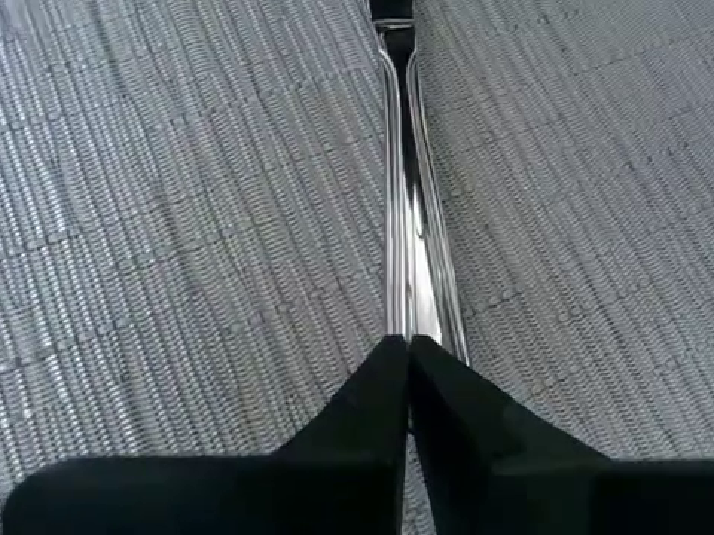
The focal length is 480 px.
> Is the spot at pixel (494, 413) further away from the camera than the placemat near (107, 223)? (yes/no)
no
> Is the spot at pixel (423, 107) further away from the camera than the spot at pixel (414, 459)? (yes/no)
yes
> Is the spot at pixel (631, 138) further away from the camera than the spot at pixel (250, 372)? (yes/no)
yes
> What is the direct line distance between the spot at pixel (414, 459) and the placemat near (107, 223)? Use a full sentence.
The actual distance between the spot at pixel (414, 459) and the placemat near (107, 223) is close to 89 mm.
